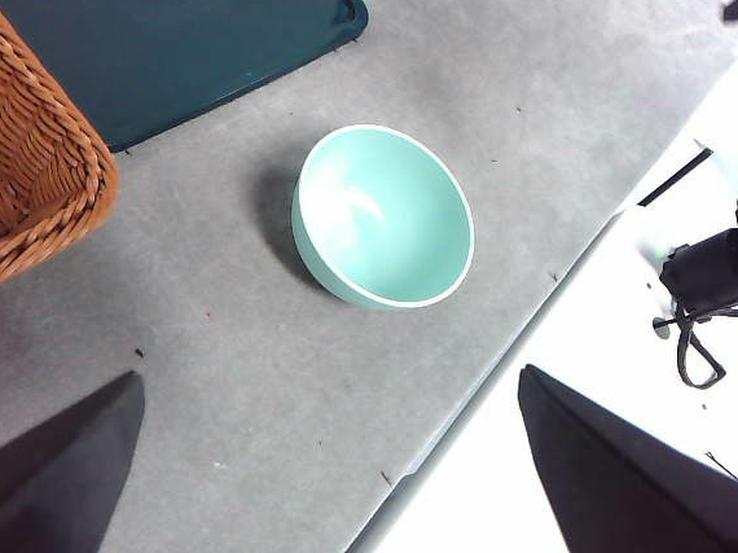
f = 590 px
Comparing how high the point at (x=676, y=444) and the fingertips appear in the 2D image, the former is lower.
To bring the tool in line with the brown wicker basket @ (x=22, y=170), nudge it left.
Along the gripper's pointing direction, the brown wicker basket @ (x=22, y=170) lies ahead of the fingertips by 19.0 centimeters.
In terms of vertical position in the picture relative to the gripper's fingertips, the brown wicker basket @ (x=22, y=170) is further up.
